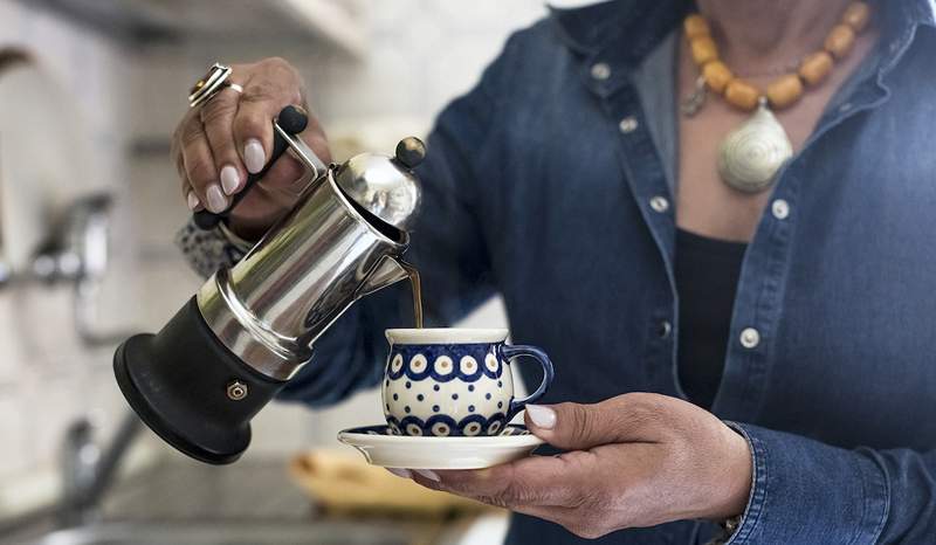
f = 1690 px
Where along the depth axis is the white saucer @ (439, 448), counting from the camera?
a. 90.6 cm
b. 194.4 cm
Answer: a
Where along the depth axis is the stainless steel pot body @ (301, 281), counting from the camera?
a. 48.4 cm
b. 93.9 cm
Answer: b
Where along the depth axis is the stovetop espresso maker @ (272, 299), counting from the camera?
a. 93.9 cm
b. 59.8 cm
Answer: a
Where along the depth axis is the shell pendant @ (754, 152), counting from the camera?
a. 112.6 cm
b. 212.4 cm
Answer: a
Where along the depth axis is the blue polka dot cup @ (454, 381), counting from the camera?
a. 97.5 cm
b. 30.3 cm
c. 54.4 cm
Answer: a
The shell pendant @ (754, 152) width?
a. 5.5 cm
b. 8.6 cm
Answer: a
